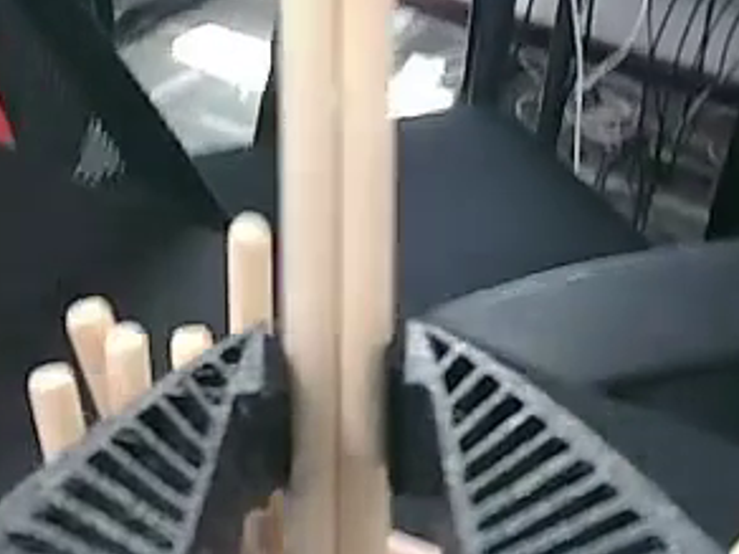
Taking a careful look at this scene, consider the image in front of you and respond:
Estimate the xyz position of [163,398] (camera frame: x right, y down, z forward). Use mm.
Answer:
(-20, 12, 117)

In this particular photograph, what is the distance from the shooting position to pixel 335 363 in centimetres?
12.9

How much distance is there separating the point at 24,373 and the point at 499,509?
0.32 metres

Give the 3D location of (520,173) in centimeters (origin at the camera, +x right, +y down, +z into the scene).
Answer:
(11.0, -7.5, 83.1)

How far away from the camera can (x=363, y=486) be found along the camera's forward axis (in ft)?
0.44

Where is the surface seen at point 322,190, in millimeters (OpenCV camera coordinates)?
(-5, -9, 123)

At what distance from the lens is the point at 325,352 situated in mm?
129

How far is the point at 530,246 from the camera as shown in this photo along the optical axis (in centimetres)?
76.4

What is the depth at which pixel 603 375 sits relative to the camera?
17.88 inches

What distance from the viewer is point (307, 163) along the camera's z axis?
0.12 m

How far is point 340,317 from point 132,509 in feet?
0.12

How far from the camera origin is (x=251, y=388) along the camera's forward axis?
0.12 meters

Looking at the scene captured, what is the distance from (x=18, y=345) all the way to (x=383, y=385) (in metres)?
0.30

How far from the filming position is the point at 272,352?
0.13 meters

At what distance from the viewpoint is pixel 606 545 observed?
0.308 feet
